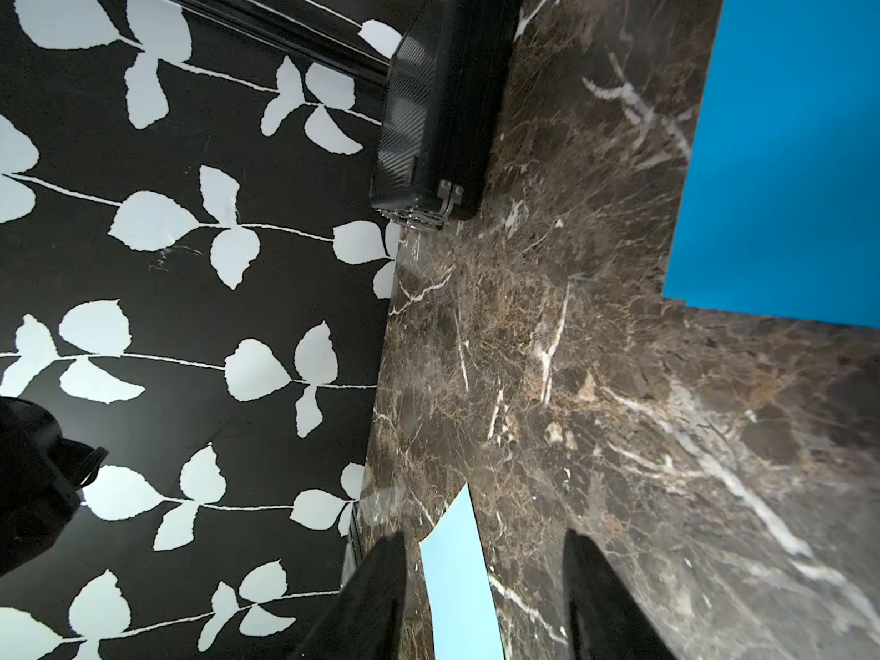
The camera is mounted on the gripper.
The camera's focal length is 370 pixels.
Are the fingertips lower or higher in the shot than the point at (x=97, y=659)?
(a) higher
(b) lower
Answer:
a
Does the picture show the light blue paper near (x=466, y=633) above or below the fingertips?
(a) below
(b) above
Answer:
a
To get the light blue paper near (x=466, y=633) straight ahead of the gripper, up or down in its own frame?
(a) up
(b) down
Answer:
b
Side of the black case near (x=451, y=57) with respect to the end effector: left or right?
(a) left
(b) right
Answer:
a
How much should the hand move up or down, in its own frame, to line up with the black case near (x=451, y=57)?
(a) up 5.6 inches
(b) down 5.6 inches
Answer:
a
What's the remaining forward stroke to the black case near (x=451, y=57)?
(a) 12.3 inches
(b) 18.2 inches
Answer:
a
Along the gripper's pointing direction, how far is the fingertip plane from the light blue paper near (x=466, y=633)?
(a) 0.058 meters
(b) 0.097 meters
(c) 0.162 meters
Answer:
b
